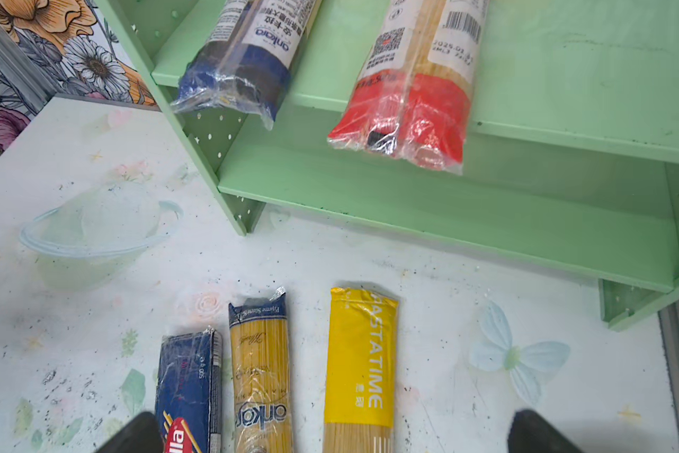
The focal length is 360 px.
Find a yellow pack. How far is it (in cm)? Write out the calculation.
Pixel: (364, 312)
Endpoints: (327, 355), (395, 359)
Apparent size = sqrt((395 - 327)^2 + (359 - 355)^2) = 68 px
Real size ≈ 7.8 cm
Depth = focal length * real size / apparent size = 360 * 7.8 / 68 = 41.3 cm
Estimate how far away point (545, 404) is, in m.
0.400
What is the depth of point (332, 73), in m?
0.284
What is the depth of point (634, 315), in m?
0.379
